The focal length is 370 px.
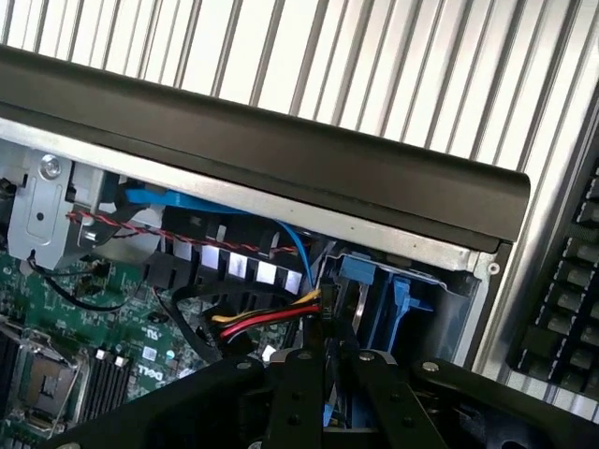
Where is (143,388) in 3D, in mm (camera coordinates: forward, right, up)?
(357, -152, -157)

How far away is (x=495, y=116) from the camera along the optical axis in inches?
12.42

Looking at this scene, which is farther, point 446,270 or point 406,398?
point 446,270

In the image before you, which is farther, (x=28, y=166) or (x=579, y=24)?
(x=579, y=24)

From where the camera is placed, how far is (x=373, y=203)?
161mm

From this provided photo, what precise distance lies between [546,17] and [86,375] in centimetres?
53.3

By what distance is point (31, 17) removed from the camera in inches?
14.83

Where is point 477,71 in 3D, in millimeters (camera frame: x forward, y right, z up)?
(317, 155, 136)

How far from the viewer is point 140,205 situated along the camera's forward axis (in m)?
0.237

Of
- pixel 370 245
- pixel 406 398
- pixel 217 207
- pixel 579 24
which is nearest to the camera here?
pixel 406 398

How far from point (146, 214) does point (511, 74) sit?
0.319 meters

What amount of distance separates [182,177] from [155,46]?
256mm

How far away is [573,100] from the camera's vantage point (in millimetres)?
304

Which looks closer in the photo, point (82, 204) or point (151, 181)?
point (151, 181)

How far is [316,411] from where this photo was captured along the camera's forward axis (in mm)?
77

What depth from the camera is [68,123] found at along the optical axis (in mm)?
185

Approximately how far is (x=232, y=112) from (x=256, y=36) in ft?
0.703

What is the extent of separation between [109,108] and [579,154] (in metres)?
0.349

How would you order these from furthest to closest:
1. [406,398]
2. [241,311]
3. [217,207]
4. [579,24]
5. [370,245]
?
1. [579,24]
2. [241,311]
3. [217,207]
4. [370,245]
5. [406,398]

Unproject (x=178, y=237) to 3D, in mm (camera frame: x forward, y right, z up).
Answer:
(244, -80, -6)

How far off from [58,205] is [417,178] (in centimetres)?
25.2

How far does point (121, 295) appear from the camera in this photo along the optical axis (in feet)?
1.169

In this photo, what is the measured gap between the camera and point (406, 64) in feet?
1.069
